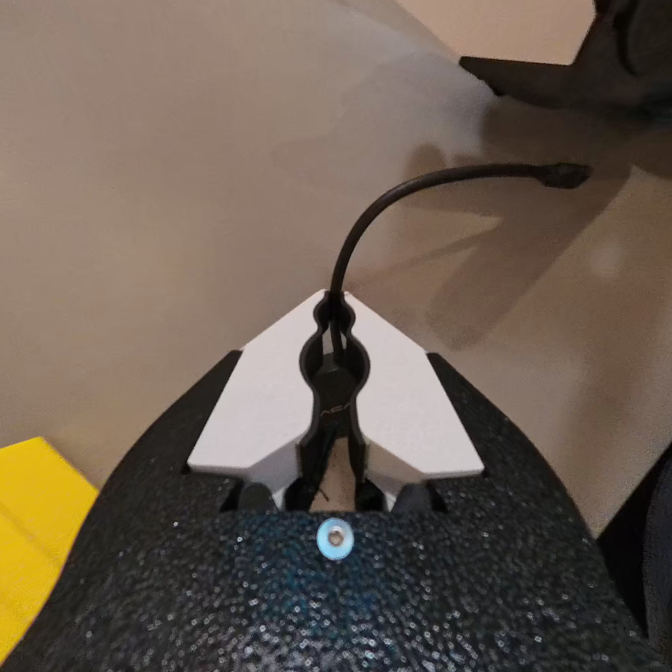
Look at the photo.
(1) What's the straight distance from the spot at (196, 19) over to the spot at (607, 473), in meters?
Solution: approximately 0.381 meters
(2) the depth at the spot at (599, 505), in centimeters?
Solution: approximately 19.5 centimeters
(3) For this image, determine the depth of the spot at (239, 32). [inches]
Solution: approximately 7.3 inches
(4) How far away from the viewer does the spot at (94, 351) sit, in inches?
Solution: approximately 8.7 inches
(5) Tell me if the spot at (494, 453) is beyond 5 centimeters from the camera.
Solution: yes
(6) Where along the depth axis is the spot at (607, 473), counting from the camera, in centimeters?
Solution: approximately 19.2 centimeters
